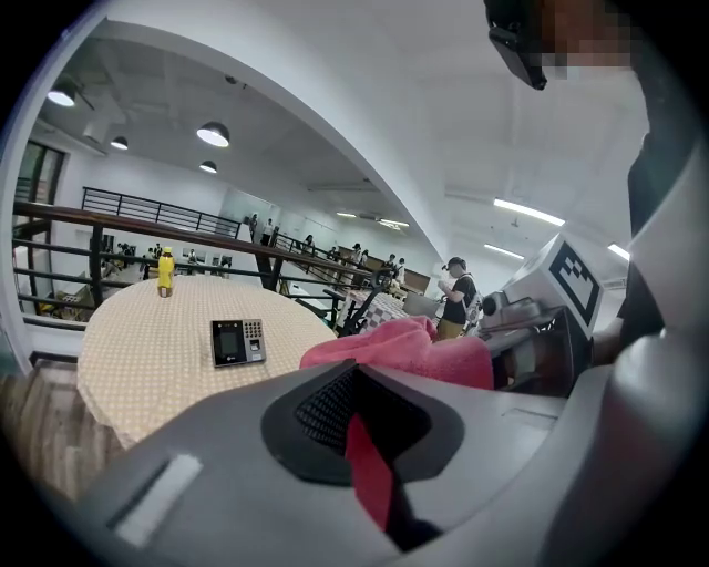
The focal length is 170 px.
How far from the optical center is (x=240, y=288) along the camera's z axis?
93.6 cm

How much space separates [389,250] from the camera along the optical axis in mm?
7341

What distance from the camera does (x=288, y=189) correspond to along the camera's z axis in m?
6.301

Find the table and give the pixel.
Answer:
[134, 377]

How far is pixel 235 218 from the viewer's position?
5948mm

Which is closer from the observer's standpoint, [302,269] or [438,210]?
[438,210]

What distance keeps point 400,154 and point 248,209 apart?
6677mm

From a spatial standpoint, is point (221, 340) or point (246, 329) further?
point (246, 329)

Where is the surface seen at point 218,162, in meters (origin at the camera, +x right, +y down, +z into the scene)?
(-4.601, -4.017, 3.973)

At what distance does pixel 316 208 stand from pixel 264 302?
760.4 cm

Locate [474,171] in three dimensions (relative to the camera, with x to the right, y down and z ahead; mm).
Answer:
(2632, -2418, 2808)

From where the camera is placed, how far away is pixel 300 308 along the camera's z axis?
1027mm

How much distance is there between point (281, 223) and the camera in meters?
7.048

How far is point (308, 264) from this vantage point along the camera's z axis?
172.3cm

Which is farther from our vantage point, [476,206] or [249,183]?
[249,183]

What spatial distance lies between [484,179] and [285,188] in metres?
6.922

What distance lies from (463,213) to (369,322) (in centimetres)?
516.1

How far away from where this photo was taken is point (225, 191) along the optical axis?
5.227 meters
